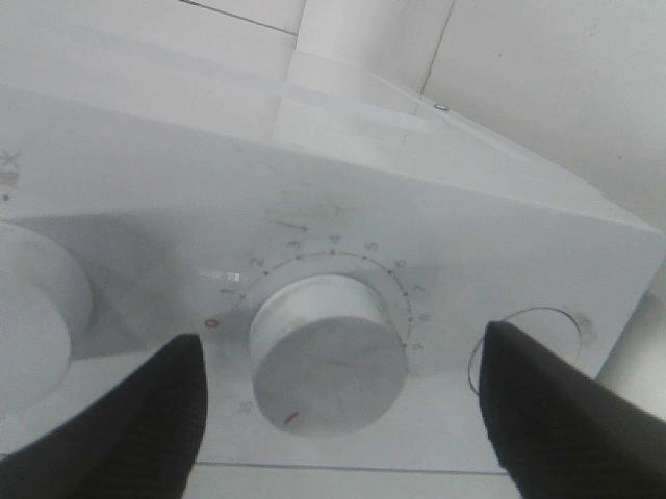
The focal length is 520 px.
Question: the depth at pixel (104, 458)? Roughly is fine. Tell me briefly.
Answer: Somewhere near 7 centimetres.

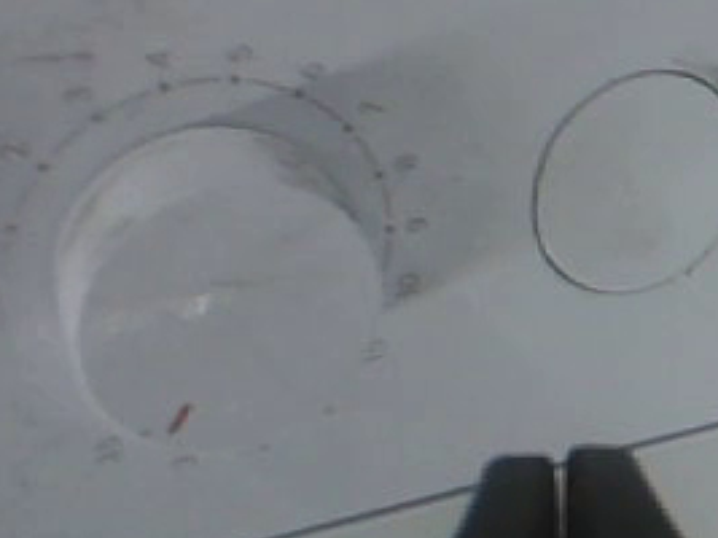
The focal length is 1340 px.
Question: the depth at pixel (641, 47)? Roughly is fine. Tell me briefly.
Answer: Somewhere near 18 centimetres.

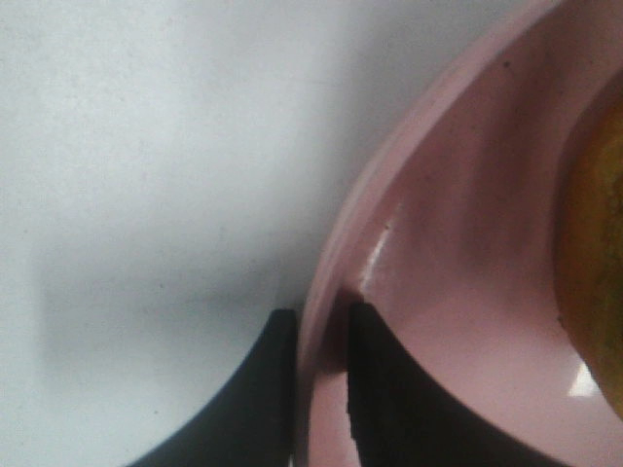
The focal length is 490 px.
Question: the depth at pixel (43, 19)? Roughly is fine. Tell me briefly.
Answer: Somewhere near 9 centimetres.

